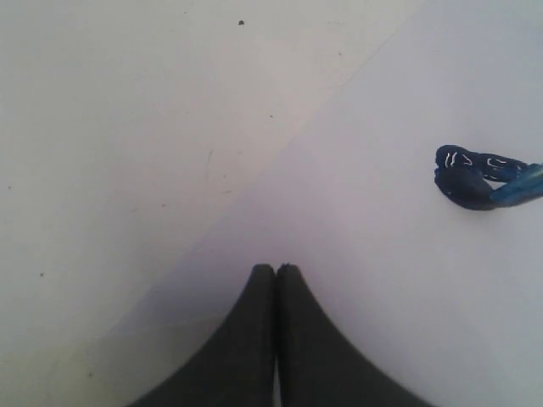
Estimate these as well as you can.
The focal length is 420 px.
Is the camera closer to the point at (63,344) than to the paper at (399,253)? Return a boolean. true
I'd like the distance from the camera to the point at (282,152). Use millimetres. 166
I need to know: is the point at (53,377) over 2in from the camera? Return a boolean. true
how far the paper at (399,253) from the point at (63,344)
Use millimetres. 118
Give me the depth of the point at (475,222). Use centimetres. 18.5
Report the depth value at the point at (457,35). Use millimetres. 248
